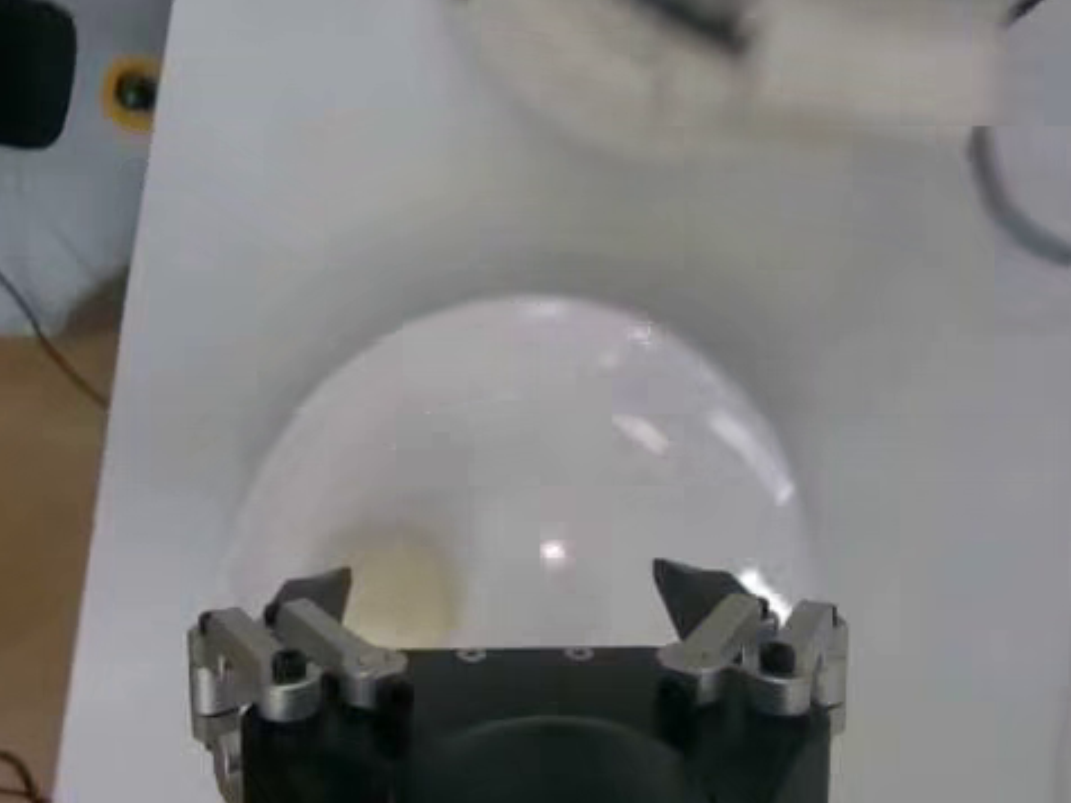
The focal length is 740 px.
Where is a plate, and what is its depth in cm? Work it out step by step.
Pixel: (514, 432)
Edges: (257, 472), (790, 472)
Span in the image = 790 − 257 = 533 px
Actual span ≈ 28.3 cm
Depth = focal length × actual span / span in the image = 740 × 28.3 / 533 = 39.3 cm
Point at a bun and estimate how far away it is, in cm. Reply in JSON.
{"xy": [403, 585], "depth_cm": 39.5}
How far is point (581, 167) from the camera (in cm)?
41.1
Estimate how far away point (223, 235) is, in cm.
38.5
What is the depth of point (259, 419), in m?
0.389
